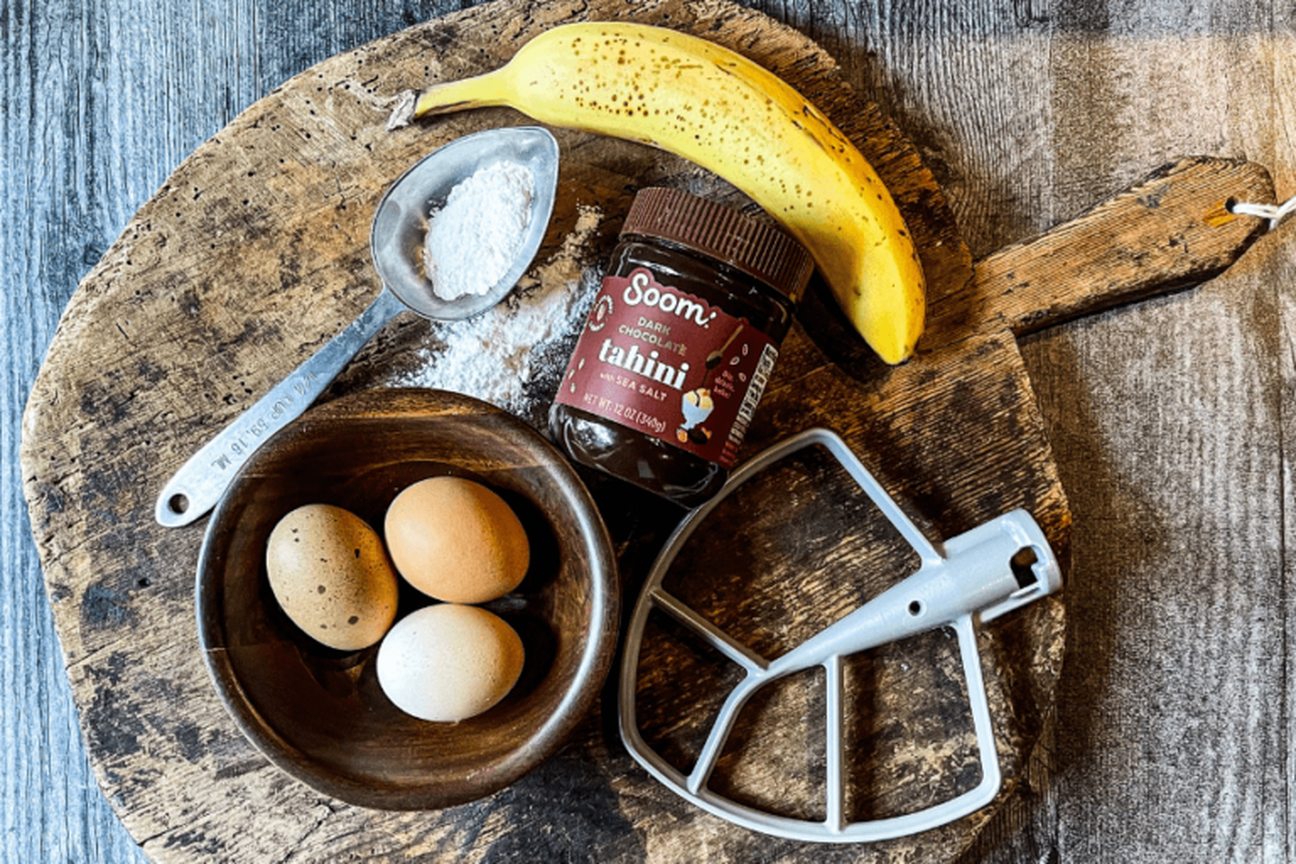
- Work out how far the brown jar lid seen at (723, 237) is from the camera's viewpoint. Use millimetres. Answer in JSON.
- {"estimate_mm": 424}
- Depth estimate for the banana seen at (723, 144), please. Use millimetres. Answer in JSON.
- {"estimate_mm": 451}
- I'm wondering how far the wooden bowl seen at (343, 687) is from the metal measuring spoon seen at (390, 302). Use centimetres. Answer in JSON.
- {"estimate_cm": 15.0}
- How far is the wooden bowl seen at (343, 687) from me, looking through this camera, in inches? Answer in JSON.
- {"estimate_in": 17.6}
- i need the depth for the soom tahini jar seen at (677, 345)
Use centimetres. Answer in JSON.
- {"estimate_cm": 42.1}
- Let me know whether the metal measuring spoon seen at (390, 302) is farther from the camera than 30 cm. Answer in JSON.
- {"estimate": true}
